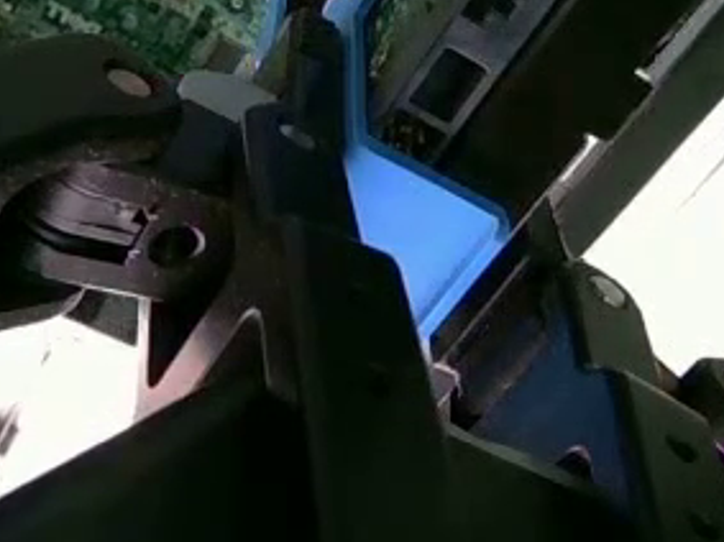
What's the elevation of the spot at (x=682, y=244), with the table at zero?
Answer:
0 millimeters
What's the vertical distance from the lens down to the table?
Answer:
449 millimeters
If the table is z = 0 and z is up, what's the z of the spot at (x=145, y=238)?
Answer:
354 millimeters
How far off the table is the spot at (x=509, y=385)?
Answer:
354 millimeters
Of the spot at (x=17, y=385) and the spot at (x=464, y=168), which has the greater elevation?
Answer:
The spot at (x=464, y=168)
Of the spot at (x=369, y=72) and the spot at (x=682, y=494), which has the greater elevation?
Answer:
The spot at (x=682, y=494)
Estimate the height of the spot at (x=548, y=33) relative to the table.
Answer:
329 millimeters
